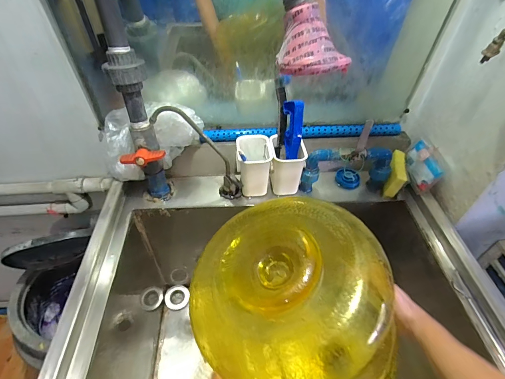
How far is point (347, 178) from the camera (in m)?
0.701
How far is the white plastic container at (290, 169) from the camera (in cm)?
65.7
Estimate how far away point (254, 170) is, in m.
0.619
